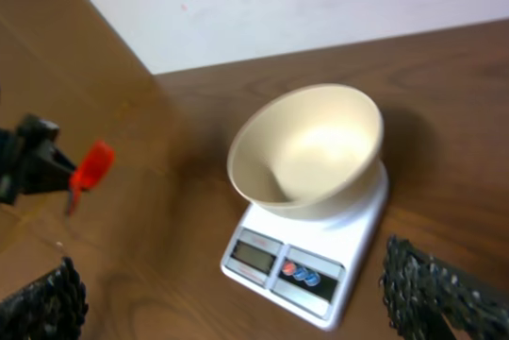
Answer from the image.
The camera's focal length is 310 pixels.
Operator: Sideways move to line up with the blue button near [299, 275], please.
A. right by 80 millimetres
B. left by 80 millimetres
Robot: A
Operator: Compared with the jaws, is the red plastic scoop on the left or the right?
A. right
B. left
Robot: B
Operator: How far past the fingertips, in the pointing direction, is the blue button near [299, 275]?
A. 176 millimetres
B. 379 millimetres
Robot: A
